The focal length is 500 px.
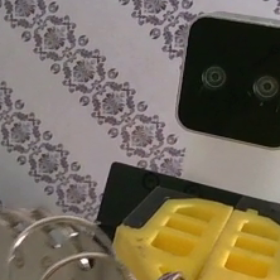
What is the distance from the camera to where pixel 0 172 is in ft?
2.416

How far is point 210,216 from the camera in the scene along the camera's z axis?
5.80 inches

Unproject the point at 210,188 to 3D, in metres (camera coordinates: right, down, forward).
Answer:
(0.025, 0.017, 0.177)

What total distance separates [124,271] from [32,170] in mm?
633

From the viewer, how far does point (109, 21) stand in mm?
659

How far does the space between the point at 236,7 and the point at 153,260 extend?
55.7cm

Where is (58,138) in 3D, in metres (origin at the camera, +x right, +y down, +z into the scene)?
(-0.116, -0.003, 0.708)

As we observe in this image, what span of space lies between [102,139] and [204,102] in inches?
20.73

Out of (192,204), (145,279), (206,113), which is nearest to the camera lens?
(145,279)

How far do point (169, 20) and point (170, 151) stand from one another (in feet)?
0.573

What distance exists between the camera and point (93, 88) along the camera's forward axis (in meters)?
0.683

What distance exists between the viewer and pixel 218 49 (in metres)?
0.168

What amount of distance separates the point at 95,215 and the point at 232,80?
1.891 ft

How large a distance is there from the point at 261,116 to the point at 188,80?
0.092 feet

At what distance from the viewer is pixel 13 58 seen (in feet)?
2.280

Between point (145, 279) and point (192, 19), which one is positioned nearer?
point (145, 279)

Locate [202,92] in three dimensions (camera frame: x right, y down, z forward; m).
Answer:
(0.022, -0.016, 0.174)

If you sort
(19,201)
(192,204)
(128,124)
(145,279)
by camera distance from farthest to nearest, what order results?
(19,201) > (128,124) > (192,204) > (145,279)

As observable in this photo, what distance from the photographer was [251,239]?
0.135m

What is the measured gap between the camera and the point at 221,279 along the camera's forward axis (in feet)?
0.366

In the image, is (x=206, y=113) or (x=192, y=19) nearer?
(x=206, y=113)

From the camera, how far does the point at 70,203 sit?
2.383 feet
